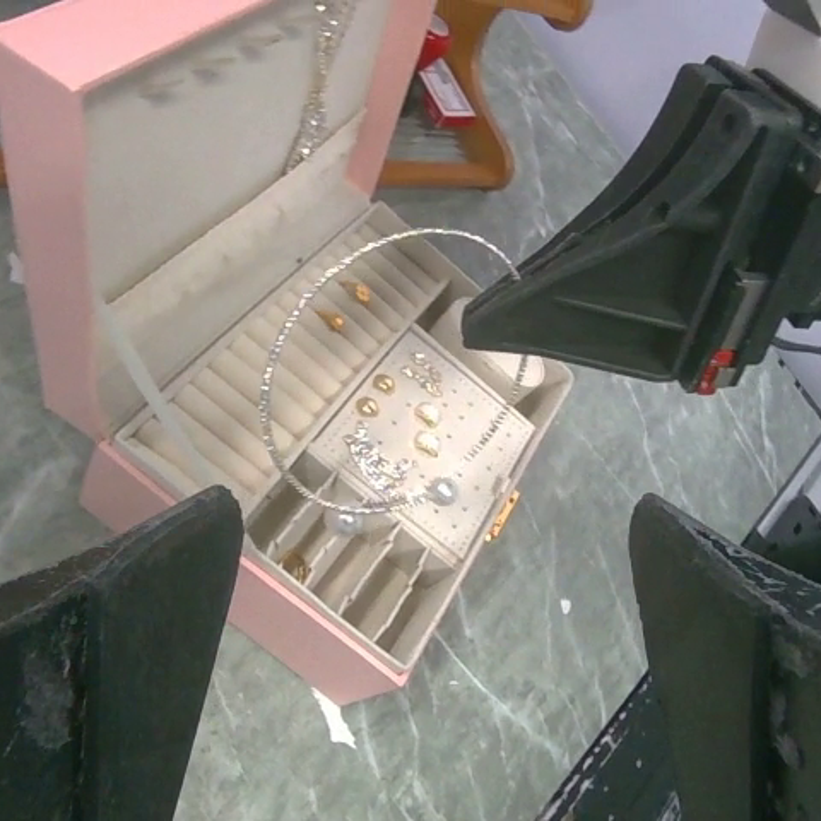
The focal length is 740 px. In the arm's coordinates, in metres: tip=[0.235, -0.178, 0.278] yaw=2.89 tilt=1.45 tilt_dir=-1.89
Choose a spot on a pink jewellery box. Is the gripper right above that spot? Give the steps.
Pink jewellery box: at (180, 240)
Where the gripper would land: (165, 705)
Error right in the picture ≈ -0.054 m, after correcting for the viewing angle (in raw pixels, the point is right of the landing spot)
Error up in the picture ≈ 0.163 m
Picture right, in the arm's axes = (cos(yaw), sin(yaw)) = (cos(2.89), sin(2.89)) = (-0.969, 0.249)
Picture up, in the arm's axes = (-sin(yaw), cos(yaw)) = (-0.249, -0.969)
Move = error right · picture right + error up · picture up = -0.054 · (-0.969, 0.249) + 0.163 · (-0.249, -0.969) = (0.012, -0.171) m
New position = tip + move = (0.235, -0.178) + (0.012, -0.171) = (0.247, -0.349) m
Distance to move = √(0.012² + (-0.171)²) = 0.171 m
Lined up (within 0.02 m)? 0.171 ≥ 0.02, so no
